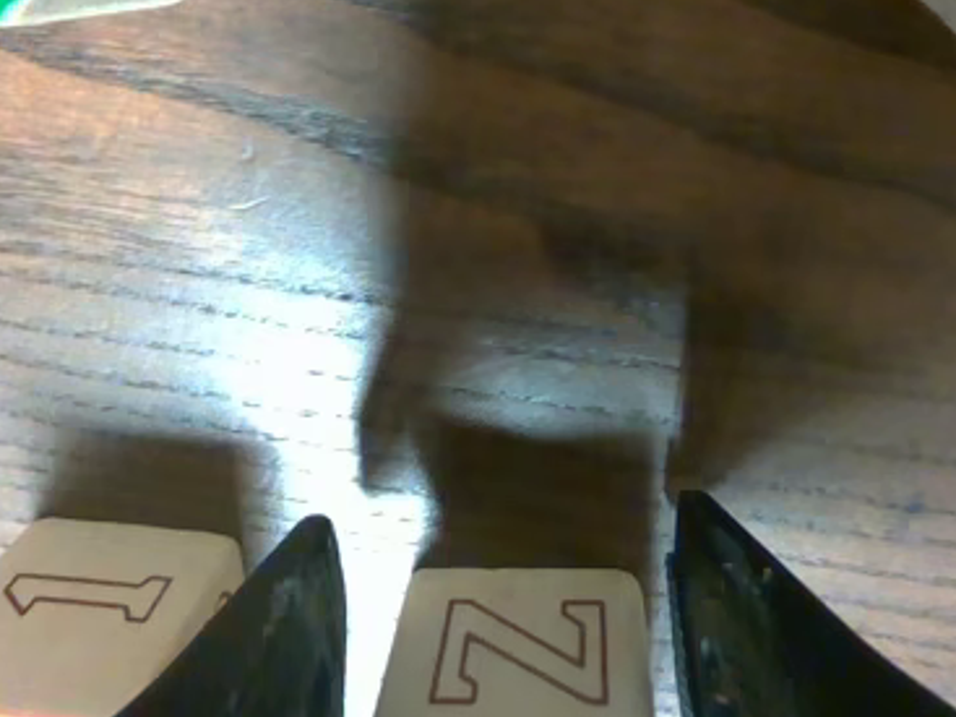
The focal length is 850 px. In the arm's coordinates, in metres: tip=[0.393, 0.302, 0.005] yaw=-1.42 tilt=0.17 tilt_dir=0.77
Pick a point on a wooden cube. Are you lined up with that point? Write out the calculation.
Wooden cube: pixel (519, 663)
Where the gripper would land: (492, 519)
Error right in the image: about 0.005 m
Error up in the image: about -0.007 m
Image right, in the arm's axes = (cos(yaw), sin(yaw)) = (cos(-1.42), sin(-1.42)) = (0.150, -0.989)
Image up, in the arm's axes = (-sin(yaw), cos(yaw)) = (0.989, 0.150)
Move = error right * image right + error up * image up = 0.005 * (0.150, -0.989) + (-0.007) * (0.989, 0.150) = (-0.006, -0.006) m
New position = tip + move = (0.393, 0.302) + (-0.006, -0.006) = (0.387, 0.296) m
Length of the move = sqrt((-0.006)^2 + (-0.006)^2) = 0.008 m
Lined up (within 0.02 m)? 0.008 < 0.02, so yes
